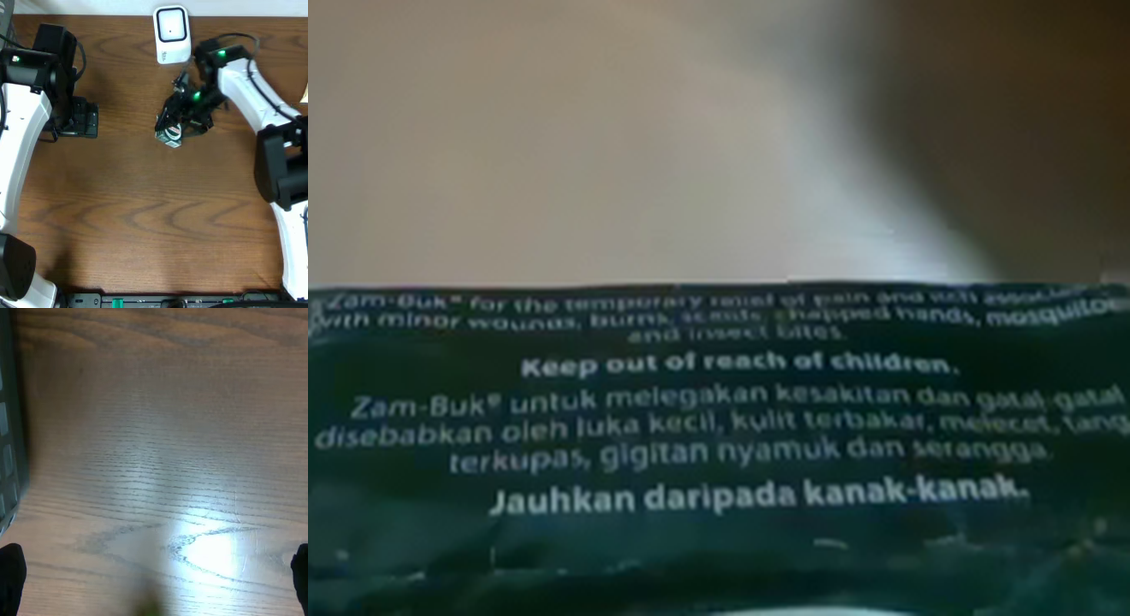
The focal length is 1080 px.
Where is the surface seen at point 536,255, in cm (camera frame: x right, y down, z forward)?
(-2.9, -0.9, 17.0)

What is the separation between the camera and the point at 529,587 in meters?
0.058

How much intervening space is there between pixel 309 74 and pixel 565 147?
0.057 metres

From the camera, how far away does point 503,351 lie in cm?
6.9

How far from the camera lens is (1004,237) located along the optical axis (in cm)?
11.5

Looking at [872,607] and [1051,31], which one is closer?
[872,607]

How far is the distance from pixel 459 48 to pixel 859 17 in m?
0.065

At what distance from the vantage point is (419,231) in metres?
0.187

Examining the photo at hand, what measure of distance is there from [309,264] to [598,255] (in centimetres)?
9.1

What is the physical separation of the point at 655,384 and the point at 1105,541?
0.028 m

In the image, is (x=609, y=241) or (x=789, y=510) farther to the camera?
(x=609, y=241)

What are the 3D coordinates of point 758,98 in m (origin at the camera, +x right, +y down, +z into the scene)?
(0.004, -0.024, 0.122)

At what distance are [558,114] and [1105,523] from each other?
0.329 feet

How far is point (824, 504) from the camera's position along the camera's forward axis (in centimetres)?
6.2

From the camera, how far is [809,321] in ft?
0.239

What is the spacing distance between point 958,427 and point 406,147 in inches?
5.06

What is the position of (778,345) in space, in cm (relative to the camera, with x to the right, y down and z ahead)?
(0.4, 0.2, 7.1)

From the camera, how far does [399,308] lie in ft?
0.234

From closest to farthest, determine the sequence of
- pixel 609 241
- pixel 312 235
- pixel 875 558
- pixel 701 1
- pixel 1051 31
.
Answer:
pixel 875 558 → pixel 1051 31 → pixel 701 1 → pixel 609 241 → pixel 312 235

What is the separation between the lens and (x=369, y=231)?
198mm

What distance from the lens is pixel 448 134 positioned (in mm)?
163

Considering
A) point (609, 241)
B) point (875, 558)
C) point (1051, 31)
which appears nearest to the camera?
point (875, 558)

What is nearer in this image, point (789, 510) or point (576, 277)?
point (789, 510)
